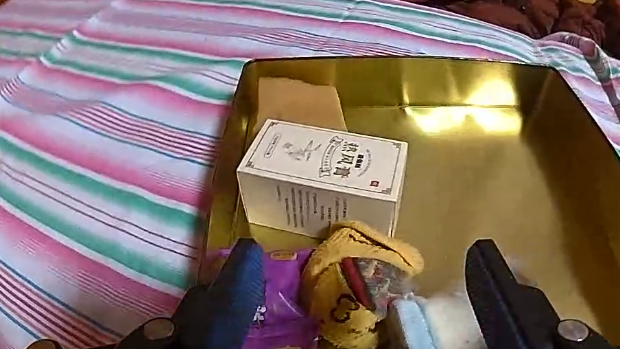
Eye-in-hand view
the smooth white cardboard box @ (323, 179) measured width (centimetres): 9.6
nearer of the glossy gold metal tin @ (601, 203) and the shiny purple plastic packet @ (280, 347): shiny purple plastic packet
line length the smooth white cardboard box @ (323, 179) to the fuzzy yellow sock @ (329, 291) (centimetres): 7.0
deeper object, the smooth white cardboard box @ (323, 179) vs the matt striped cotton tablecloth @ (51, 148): matt striped cotton tablecloth
